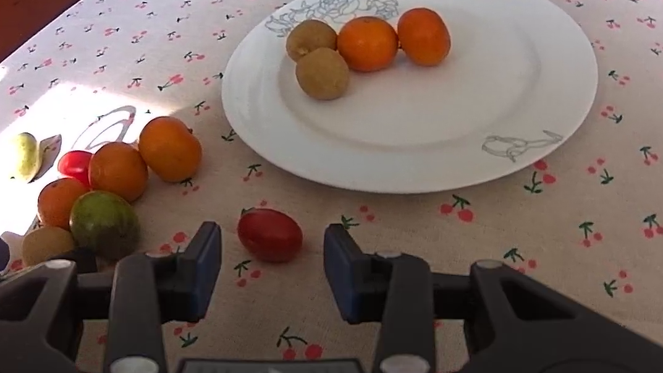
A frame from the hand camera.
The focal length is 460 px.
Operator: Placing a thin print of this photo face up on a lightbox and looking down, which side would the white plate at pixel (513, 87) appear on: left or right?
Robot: Right
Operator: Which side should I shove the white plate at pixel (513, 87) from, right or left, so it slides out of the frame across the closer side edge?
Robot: Left
